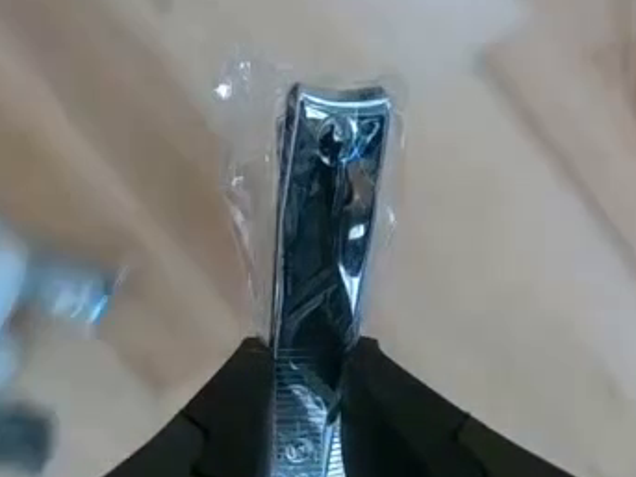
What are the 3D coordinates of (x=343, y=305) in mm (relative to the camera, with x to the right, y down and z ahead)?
(4, 11, 96)

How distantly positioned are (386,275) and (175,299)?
0.074 meters

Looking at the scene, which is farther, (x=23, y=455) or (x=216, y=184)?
(x=23, y=455)

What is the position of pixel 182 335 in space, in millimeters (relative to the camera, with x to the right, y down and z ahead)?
(-49, 35, 211)

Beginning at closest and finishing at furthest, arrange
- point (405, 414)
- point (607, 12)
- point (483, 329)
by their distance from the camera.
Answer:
point (405, 414) → point (607, 12) → point (483, 329)

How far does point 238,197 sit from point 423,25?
0.253ft

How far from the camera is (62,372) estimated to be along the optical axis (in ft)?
0.713

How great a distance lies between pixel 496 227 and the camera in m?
0.198

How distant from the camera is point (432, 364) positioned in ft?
0.687

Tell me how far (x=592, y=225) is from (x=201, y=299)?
12.8cm

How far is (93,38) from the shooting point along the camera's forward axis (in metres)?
0.189

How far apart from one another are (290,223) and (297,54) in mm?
109

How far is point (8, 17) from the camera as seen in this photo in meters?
0.188

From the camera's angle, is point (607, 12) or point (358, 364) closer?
point (358, 364)

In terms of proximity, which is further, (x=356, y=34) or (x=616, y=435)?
(x=616, y=435)

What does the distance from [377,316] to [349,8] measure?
98mm

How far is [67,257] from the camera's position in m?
0.206

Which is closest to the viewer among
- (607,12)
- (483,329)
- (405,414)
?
(405,414)

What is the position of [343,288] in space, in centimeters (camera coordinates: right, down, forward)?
(0.4, 0.8, 9.6)

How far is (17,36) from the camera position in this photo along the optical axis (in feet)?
0.621

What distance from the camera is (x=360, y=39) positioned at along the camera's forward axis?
186 mm

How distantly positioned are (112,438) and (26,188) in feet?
0.329

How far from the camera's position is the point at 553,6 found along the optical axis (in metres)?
0.182
